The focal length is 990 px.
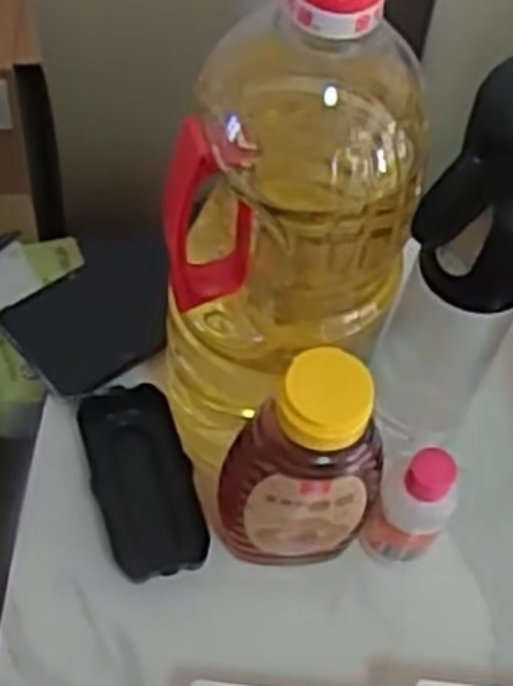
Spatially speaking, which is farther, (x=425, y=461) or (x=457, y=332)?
(x=457, y=332)

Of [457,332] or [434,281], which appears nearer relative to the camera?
[434,281]

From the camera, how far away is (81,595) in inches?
20.23

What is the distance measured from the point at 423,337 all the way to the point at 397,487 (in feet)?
0.30

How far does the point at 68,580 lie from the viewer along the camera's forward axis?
1.698 feet

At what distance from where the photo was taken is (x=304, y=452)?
437mm

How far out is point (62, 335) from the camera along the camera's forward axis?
0.60 m

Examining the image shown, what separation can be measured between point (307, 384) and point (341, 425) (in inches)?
0.89

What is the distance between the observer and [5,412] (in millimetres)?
697

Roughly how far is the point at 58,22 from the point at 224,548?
42.6 cm

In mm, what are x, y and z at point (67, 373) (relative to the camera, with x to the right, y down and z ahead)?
(-110, 18, 574)

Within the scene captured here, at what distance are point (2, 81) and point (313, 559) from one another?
370 mm

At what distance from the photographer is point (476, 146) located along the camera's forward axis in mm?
395

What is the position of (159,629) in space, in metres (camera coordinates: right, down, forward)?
(-0.051, 0.150, 0.507)

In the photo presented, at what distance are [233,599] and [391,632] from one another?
0.09 meters

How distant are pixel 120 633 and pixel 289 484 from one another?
5.31 inches

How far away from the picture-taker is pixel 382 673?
50.7cm

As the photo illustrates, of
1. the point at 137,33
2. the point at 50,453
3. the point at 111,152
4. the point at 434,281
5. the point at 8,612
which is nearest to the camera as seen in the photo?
the point at 434,281

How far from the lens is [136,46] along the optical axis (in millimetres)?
745

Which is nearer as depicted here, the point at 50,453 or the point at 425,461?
the point at 425,461

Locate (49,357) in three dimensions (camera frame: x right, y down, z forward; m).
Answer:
(-0.121, 0.009, 0.578)

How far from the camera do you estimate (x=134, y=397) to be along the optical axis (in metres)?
0.56

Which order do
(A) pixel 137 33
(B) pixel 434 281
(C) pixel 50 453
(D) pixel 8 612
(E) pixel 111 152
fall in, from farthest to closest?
(E) pixel 111 152 > (A) pixel 137 33 > (C) pixel 50 453 > (D) pixel 8 612 > (B) pixel 434 281
